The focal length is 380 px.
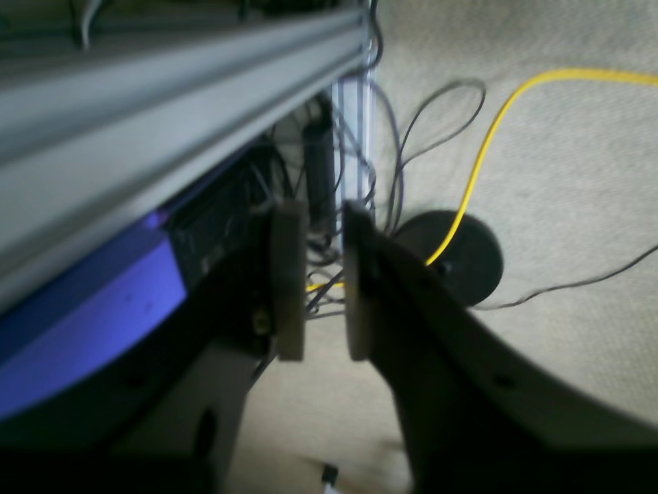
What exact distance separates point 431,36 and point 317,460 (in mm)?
1278

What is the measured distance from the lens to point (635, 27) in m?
0.49

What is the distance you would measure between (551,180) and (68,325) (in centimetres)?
67.8

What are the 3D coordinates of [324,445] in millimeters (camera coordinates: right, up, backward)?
(-15, -644, -1215)

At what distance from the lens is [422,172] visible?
670mm

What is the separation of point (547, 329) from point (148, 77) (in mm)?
834

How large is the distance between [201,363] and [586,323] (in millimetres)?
855

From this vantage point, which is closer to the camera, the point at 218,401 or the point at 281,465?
the point at 218,401

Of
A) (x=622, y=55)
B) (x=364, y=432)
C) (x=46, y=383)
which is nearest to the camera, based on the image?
(x=46, y=383)

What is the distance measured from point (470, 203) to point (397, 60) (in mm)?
272

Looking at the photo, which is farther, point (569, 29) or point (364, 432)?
point (364, 432)

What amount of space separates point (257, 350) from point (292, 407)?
1.16 metres

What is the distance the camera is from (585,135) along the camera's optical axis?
56.8 cm

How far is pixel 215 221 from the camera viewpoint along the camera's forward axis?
0.58 m

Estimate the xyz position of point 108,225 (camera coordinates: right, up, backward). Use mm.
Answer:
(-88, 9, -149)

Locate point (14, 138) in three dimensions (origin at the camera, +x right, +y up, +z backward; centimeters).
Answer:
(-9.5, 3.3, -11.1)

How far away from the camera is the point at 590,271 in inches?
26.54

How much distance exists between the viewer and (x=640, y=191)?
585 millimetres

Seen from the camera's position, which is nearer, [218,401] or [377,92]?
[218,401]

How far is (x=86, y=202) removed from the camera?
0.14m

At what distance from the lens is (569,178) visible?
23.82 inches

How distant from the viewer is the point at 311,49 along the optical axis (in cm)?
33.4

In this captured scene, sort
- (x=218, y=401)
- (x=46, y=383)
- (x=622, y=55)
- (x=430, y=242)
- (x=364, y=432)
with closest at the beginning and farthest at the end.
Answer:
(x=218, y=401) → (x=46, y=383) → (x=622, y=55) → (x=430, y=242) → (x=364, y=432)
